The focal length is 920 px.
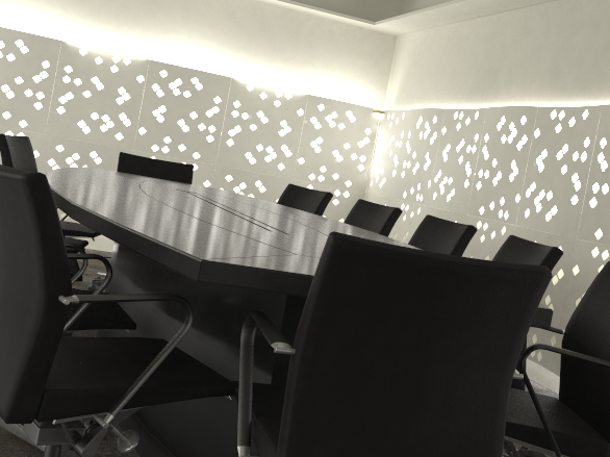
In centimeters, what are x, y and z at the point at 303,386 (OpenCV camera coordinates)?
(0, 26, 155)

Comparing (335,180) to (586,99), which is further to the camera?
(335,180)

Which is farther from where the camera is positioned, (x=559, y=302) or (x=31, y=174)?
(x=559, y=302)

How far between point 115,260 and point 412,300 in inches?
79.6

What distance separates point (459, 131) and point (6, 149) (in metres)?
2.77

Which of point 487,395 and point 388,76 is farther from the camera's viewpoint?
point 388,76

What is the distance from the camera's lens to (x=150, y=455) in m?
2.50

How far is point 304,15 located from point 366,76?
2.24 feet

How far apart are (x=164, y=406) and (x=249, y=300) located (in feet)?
1.66

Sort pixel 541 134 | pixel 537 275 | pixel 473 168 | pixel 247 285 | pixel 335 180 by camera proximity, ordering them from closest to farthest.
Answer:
pixel 537 275 < pixel 247 285 < pixel 541 134 < pixel 473 168 < pixel 335 180

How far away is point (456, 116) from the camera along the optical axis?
236 inches

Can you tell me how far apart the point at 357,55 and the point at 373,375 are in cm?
585

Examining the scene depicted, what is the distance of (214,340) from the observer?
2.27 m

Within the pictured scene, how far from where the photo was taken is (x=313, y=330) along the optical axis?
1532mm

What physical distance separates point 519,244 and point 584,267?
1381 mm

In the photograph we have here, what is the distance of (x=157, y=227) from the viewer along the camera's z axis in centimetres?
212

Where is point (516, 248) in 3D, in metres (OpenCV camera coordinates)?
(0.70, 0.07, 3.01)

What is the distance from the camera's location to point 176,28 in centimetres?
678

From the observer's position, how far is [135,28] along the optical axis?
670cm

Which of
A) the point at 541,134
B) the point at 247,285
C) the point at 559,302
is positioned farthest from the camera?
the point at 541,134

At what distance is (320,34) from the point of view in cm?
708

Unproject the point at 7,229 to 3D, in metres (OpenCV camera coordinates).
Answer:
(-0.55, 0.00, 1.76)

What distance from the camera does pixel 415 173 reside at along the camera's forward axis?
632 centimetres
